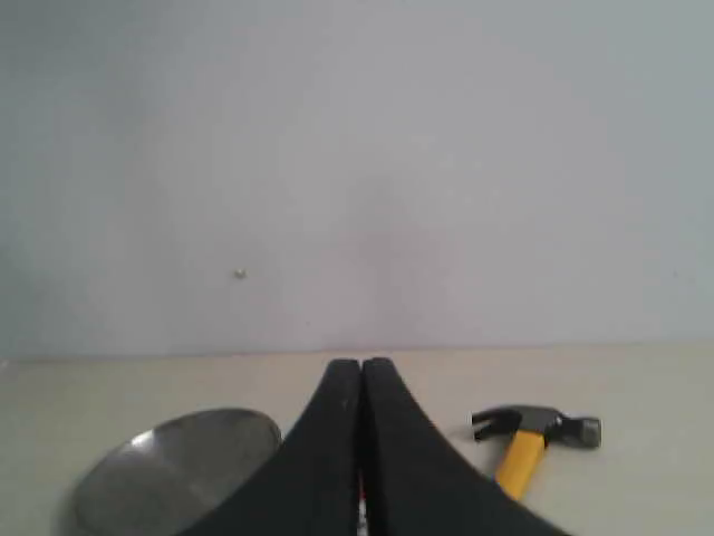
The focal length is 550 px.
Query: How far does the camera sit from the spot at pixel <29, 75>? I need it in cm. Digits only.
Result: 75.9
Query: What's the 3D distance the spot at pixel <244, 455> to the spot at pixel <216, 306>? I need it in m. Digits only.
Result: 0.293
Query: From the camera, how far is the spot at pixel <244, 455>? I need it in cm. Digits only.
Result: 56.7
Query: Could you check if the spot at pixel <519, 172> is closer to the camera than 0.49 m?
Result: no
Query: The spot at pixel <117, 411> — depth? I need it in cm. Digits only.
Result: 72.5
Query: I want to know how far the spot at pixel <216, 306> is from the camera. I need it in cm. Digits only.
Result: 81.5
